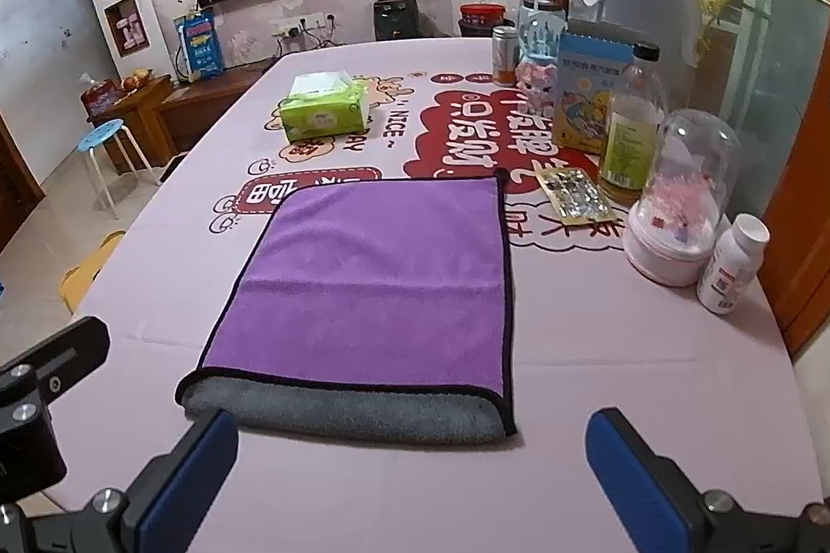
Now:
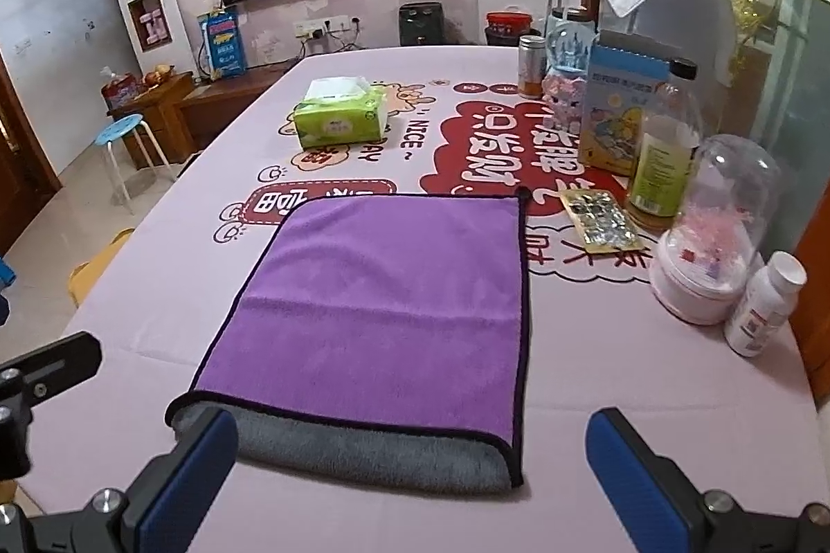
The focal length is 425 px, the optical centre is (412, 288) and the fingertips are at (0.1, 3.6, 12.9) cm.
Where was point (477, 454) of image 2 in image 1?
[472, 407]
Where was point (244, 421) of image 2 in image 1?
[252, 393]
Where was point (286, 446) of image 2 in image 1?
[294, 411]
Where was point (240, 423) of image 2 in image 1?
[247, 397]
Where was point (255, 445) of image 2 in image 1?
[263, 414]
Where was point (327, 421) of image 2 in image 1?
[331, 386]
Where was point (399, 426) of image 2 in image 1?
[398, 386]
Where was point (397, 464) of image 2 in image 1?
[398, 420]
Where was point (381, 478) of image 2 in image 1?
[385, 435]
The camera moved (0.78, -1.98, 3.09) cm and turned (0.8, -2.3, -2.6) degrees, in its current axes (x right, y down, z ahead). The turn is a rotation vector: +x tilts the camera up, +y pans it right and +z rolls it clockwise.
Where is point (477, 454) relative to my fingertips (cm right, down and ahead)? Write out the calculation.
Match in image 1: (472, 407)
Lens distortion: too large to triangulate
Estimated depth ≈ 29.0 cm
Right of the camera ≈ 4.7 cm
Down from the camera ≈ 12.1 cm
Offset = (right, down, depth) − fingertips = (4.7, 12.1, 29.0) − (0.1, 3.6, 12.9) = (4.6, 8.5, 16.1) cm
If I closed now, would that point be between the fingertips? no
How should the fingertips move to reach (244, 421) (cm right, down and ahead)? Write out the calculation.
Match in image 1: (252, 393)
Lens distortion: too large to triangulate
Estimated depth ≈ 31.8 cm
Right of the camera ≈ -13.8 cm
Down from the camera ≈ 11.0 cm
Offset = (right, down, depth) − fingertips = (-13.8, 11.0, 31.8) − (0.1, 3.6, 12.9) = (-13.9, 7.4, 18.9) cm
If I closed now, would that point be between the fingertips? no
